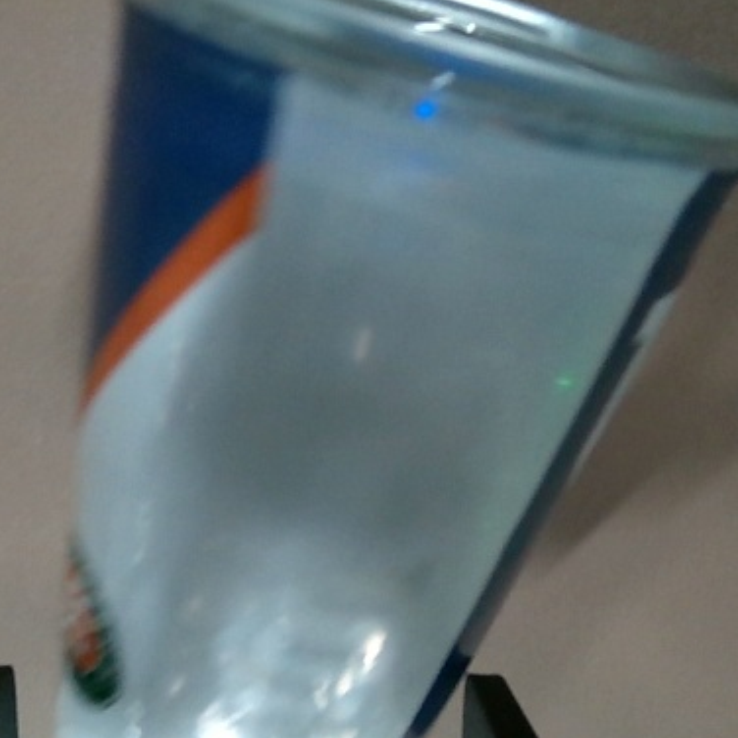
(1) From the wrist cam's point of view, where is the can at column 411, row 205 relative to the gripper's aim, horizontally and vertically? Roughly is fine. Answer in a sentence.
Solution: Aiming the tool tip at the can at column 411, row 205 without moving forward requires 0.03 meters right and 0.10 meters up.
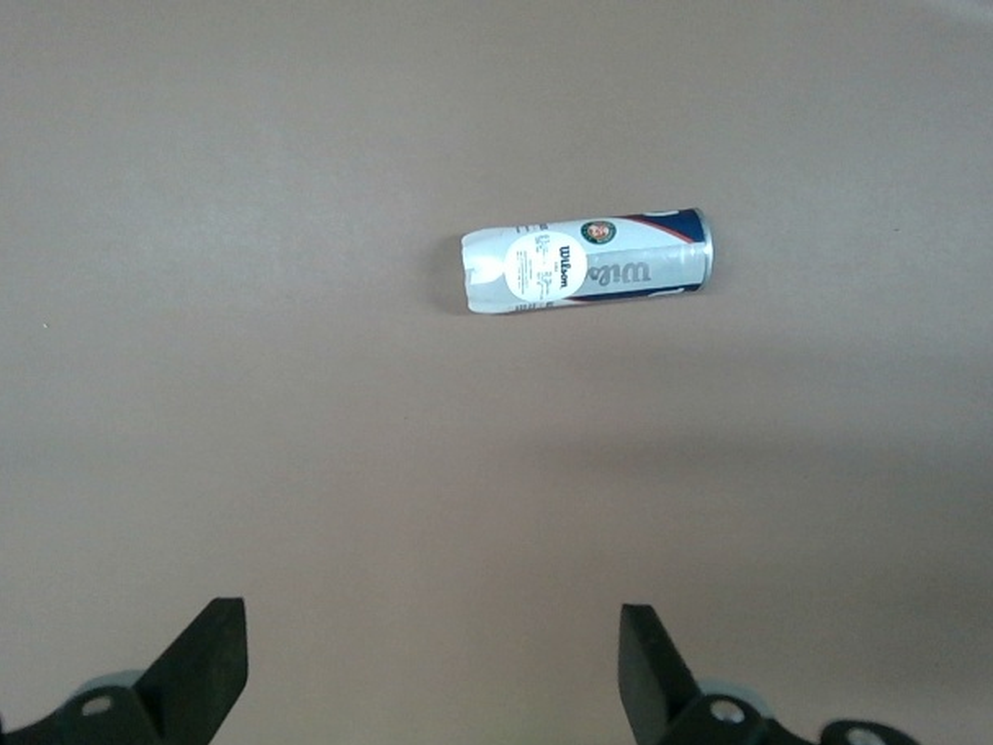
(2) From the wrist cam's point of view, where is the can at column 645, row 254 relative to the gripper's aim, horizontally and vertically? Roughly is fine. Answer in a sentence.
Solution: Aiming the tool tip at the can at column 645, row 254 without moving forward requires 0.15 meters right and 0.15 meters up.
